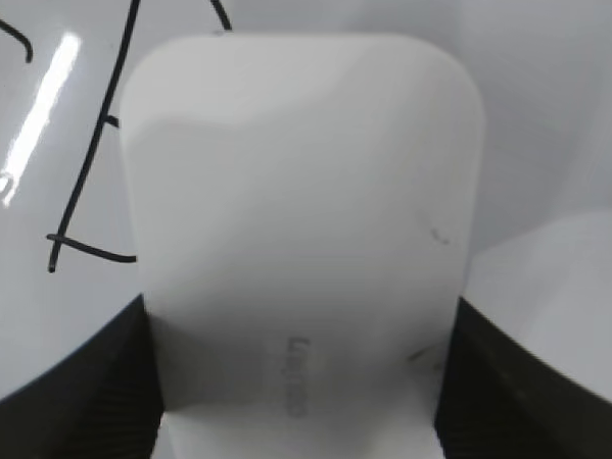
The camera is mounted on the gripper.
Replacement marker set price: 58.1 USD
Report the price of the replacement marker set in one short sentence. The replacement marker set costs 58.1 USD.
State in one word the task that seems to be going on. Erasing
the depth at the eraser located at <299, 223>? 95 millimeters
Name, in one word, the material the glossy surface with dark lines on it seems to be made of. Plastic
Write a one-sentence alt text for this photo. A blurry, pale rounded block is seen close up in front of a glossy white surface with black marker lines.
